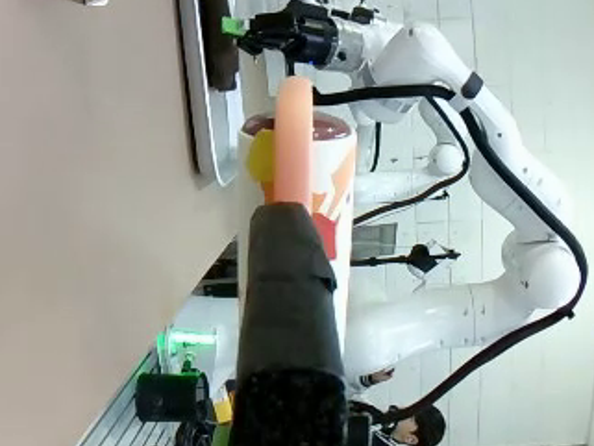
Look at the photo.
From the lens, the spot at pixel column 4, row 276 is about three hundred eighty-three millimetres away.
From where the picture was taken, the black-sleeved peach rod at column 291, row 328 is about one hundred fourteen millimetres away.
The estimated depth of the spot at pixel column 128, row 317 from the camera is five hundred ninety-six millimetres.
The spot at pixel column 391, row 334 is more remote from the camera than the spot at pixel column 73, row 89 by five hundred forty millimetres.
